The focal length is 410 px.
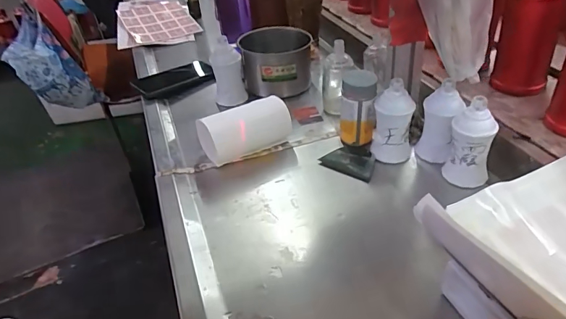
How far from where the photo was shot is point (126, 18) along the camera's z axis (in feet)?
3.637

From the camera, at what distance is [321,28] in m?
1.033

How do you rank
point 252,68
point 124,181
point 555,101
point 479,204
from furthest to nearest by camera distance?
point 124,181 > point 252,68 > point 555,101 > point 479,204

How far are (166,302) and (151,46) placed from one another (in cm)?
67.0

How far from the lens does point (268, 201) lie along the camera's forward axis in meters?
0.555

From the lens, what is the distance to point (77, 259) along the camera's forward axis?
4.207ft

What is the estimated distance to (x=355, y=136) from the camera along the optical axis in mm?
634

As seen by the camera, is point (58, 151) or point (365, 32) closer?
point (365, 32)

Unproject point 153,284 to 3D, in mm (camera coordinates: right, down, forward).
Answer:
(-360, 351, 1184)

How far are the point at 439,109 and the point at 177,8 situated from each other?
0.851m

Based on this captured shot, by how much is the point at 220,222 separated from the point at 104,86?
1.146 meters

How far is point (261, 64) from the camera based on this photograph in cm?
74.3

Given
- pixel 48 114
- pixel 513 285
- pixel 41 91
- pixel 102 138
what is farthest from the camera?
pixel 48 114

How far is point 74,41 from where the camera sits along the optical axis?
1598mm

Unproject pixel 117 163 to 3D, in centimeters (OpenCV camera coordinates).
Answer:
(-68.4, 1.7, 177.3)

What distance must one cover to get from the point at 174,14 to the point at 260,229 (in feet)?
2.704

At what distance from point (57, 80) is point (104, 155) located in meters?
0.592

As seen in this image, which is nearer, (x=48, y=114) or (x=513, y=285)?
(x=513, y=285)

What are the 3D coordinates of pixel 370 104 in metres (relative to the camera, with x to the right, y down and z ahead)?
(0.129, -0.081, 0.596)

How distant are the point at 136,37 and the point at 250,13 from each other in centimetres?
28.2

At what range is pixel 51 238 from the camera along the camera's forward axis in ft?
4.737

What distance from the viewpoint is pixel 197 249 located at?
49.0cm

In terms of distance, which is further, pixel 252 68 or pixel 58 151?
pixel 58 151
